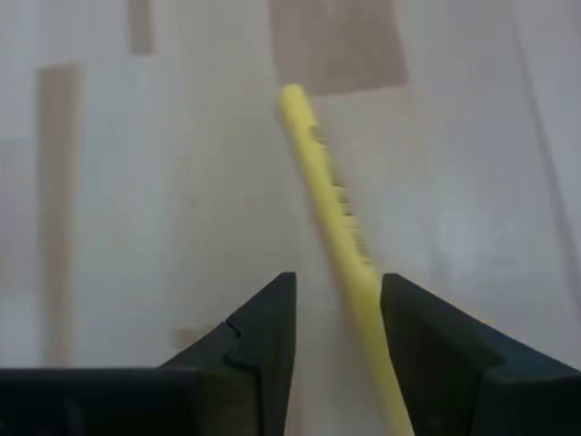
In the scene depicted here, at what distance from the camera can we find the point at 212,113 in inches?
5.63

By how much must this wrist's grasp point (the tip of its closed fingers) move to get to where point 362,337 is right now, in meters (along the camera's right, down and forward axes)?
(0.009, 0.019, 0.017)

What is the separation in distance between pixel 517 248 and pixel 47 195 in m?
0.163

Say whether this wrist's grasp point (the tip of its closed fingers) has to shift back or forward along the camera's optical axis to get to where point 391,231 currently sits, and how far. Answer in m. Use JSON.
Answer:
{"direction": "forward", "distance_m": 0.023}

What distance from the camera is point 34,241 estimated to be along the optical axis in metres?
0.138

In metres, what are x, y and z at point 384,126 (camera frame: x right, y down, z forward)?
(0.033, -0.032, 0.139)

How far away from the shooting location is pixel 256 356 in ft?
0.205

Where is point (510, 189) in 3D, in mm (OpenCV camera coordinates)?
(75, -10, 132)

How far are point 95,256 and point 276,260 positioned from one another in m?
0.062

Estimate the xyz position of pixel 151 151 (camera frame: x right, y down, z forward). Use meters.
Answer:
(-0.049, -0.023, 0.141)

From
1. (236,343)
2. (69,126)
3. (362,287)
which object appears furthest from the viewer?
(69,126)

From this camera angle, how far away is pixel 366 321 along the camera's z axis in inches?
4.86

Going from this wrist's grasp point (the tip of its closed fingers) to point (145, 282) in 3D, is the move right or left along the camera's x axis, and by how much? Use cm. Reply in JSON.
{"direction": "left", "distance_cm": 6.2}

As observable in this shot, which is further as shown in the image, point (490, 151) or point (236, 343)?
point (490, 151)

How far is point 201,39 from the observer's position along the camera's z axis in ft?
0.489

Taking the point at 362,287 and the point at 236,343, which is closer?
the point at 236,343

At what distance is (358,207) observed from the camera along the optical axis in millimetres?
134

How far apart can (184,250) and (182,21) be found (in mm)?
88

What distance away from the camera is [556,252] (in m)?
0.127

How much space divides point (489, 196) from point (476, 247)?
0.018 metres

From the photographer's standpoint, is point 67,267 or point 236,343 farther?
point 67,267

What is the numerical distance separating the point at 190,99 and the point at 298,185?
0.051m

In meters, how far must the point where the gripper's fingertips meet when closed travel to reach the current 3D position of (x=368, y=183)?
0.043

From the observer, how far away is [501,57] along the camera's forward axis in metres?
0.141

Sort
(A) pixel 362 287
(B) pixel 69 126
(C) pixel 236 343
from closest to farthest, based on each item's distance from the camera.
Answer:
(C) pixel 236 343 < (A) pixel 362 287 < (B) pixel 69 126

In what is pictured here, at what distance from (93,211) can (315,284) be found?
8.1 cm

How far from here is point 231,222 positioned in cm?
13.5
